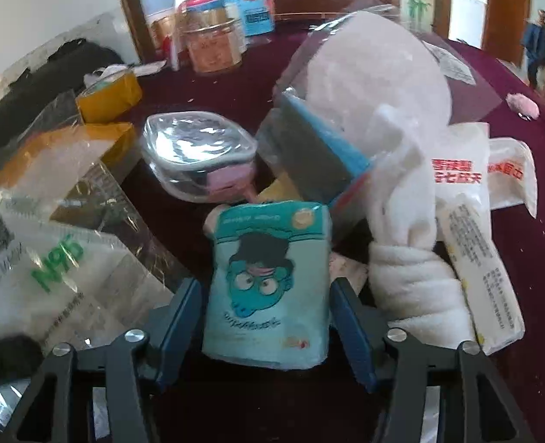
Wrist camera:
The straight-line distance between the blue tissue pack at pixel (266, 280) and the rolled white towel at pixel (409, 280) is sixty-two millimetres.
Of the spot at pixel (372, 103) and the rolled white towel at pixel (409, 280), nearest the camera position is the rolled white towel at pixel (409, 280).
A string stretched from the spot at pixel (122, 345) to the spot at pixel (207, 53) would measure four hundred three millimetres.
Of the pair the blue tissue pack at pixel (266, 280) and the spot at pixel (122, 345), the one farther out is the blue tissue pack at pixel (266, 280).
